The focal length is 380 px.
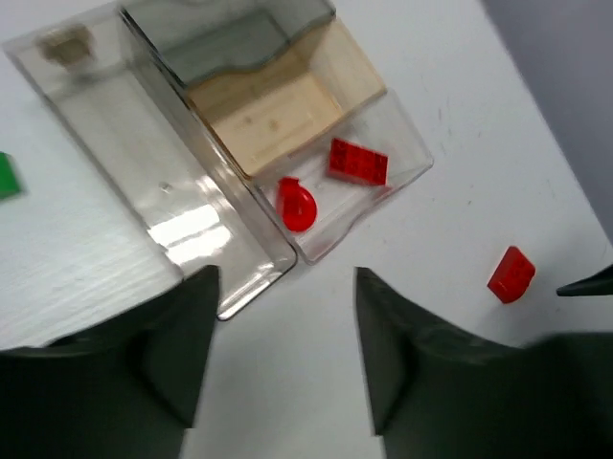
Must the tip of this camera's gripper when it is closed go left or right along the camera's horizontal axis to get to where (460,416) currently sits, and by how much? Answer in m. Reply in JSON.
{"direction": "right", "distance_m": 0.030}

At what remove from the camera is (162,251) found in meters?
0.308

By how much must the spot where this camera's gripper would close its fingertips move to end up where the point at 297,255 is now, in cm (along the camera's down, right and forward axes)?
(0.0, 0.4, 13.5)

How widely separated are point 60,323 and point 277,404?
182 mm

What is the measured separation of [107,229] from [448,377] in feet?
0.982

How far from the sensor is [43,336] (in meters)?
0.270

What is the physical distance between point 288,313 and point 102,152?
207mm

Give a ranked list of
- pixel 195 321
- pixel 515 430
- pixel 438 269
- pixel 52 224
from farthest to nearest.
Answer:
pixel 438 269 > pixel 52 224 > pixel 195 321 > pixel 515 430

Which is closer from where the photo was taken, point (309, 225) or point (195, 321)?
point (195, 321)

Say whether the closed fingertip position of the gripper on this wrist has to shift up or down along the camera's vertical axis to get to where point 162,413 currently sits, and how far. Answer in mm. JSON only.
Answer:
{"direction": "down", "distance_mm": 26}

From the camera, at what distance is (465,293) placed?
16.07 inches

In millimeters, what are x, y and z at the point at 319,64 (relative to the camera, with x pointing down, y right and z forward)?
(-170, 20, 377)

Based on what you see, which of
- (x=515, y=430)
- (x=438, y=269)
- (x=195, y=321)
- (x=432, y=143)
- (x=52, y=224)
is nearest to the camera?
(x=515, y=430)

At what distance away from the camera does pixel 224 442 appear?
11.79 inches

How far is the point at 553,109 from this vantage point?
53.6 centimetres

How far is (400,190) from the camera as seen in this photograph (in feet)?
1.321

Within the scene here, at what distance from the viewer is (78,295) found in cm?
28.2

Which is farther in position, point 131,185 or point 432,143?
point 432,143

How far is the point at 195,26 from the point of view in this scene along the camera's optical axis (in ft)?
1.118

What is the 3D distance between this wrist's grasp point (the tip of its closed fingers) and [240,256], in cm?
18.7

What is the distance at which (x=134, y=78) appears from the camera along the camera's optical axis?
1.064 ft

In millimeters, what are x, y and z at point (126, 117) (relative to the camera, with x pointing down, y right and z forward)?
(-99, -146, 317)

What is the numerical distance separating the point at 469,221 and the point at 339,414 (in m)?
0.255

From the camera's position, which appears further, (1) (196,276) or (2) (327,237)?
(2) (327,237)

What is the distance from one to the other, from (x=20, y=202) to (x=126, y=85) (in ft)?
0.419

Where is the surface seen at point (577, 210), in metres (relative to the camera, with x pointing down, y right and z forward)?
(-0.030, 0.372, 0.497)

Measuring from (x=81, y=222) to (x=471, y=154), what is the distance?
41.8 cm
